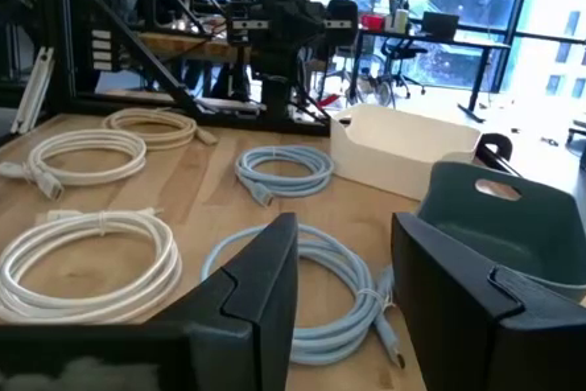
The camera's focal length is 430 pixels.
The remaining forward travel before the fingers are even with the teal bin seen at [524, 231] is 0.311 m.
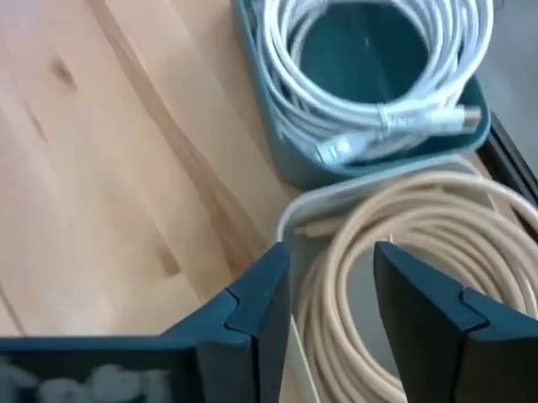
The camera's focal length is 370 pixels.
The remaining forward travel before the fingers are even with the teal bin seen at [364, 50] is 0.238 m.
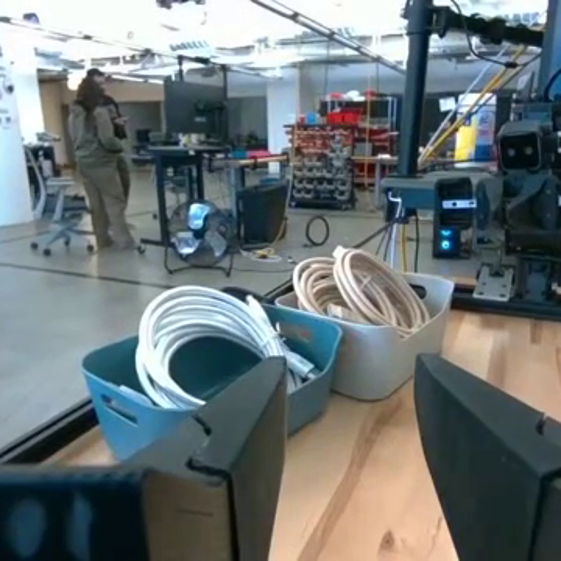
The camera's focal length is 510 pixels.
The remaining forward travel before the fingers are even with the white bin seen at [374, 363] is 0.290 m.
